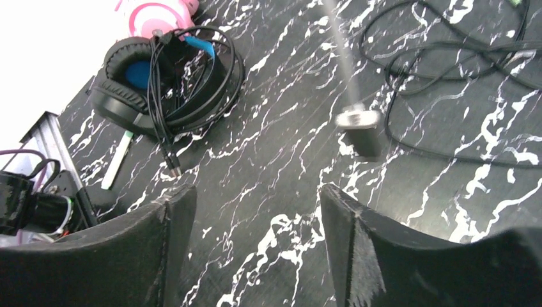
Prompt: Depth estimate for the surface at (121, 123), please. Use centimeters. Digits only.
Response: 39.1

Prompt: For this image, is the surface at (448, 170) less than 20 centimetres away from the camera?
Response: no

Prompt: Would you say the surface at (500, 25) or the surface at (29, 141) is farther from the camera?
Response: surface at (29, 141)

Prompt: How far is the surface at (443, 41) from where the picture was taken? Use centimeters. Digits only.
Response: 29.9

